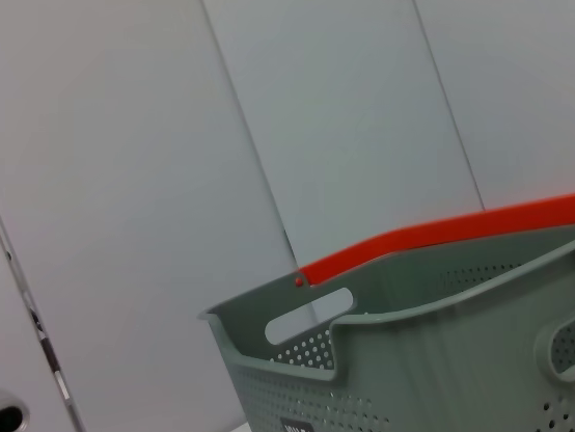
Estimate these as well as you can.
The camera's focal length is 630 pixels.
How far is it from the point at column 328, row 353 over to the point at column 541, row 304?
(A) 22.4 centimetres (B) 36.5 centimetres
B
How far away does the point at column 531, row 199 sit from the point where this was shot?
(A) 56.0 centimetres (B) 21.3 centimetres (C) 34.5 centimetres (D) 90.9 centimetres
A
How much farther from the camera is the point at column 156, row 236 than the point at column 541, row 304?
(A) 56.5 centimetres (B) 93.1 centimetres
A
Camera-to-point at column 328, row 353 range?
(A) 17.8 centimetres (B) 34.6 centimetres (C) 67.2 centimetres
C
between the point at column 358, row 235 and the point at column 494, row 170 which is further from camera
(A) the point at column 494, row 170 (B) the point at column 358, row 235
B
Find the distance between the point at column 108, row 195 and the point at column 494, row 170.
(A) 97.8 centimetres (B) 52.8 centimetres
B
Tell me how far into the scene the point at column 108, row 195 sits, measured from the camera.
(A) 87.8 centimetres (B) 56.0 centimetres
A
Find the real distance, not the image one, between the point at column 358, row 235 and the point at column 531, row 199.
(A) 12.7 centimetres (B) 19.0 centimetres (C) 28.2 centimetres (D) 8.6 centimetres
C
